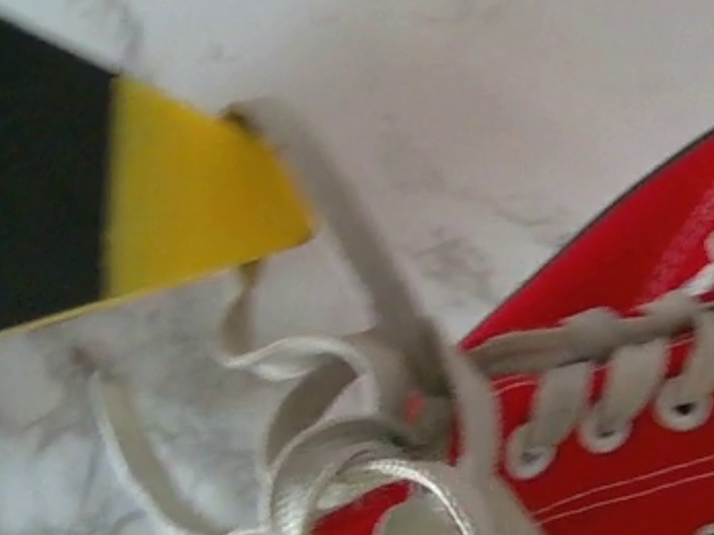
Say the depth of the spot at pixel (206, 474). Answer in inches. Number only.
8.9
distance camera the spot at pixel (227, 46)
Answer in inches. Number only.
12.0
Depth estimate for the spot at pixel (682, 120), please. Answer in inches. Number only.
8.2
The spot at pixel (120, 245) or the spot at pixel (11, 464): which one is nearer the camera?
spot at pixel (120, 245)
Check: the spot at pixel (692, 389) nearer than 2 in to camera? Write 1 for yes and 0 for no.
0
Please estimate how far the spot at pixel (692, 389) lies from the spot at pixel (11, 464). Answer in inches. Number only.
8.2
I want to know how far the spot at pixel (87, 237) is from the camera. Answer in inches. Number only.
5.3
